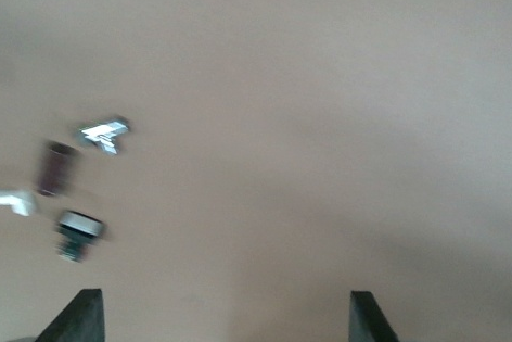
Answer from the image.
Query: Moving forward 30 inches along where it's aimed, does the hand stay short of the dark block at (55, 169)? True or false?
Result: False.
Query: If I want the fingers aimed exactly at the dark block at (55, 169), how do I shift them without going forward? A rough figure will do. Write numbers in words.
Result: Left: nine inches, up: one inch.
